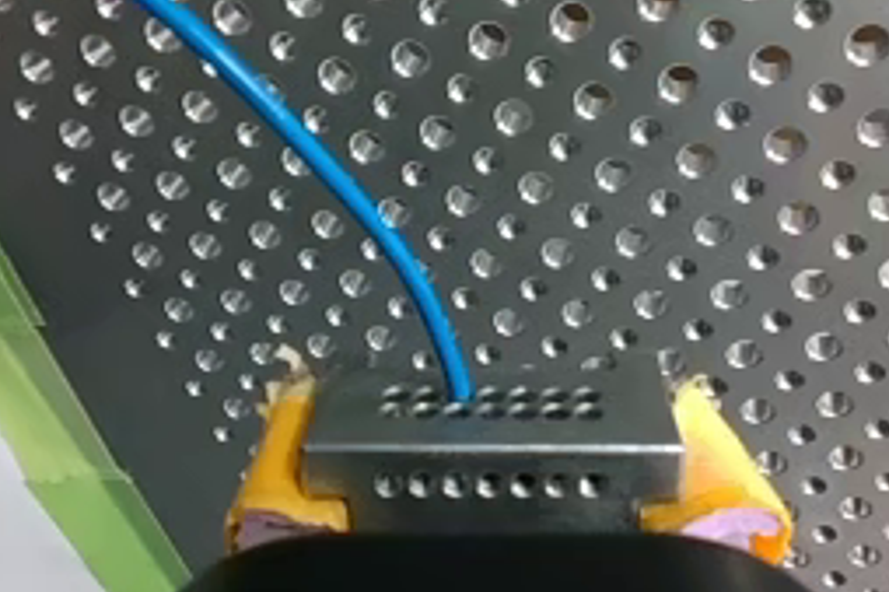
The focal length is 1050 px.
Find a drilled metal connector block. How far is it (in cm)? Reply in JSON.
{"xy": [533, 457], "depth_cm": 11.2}
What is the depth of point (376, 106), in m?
0.262
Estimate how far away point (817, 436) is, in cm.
29.2
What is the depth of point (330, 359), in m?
0.316
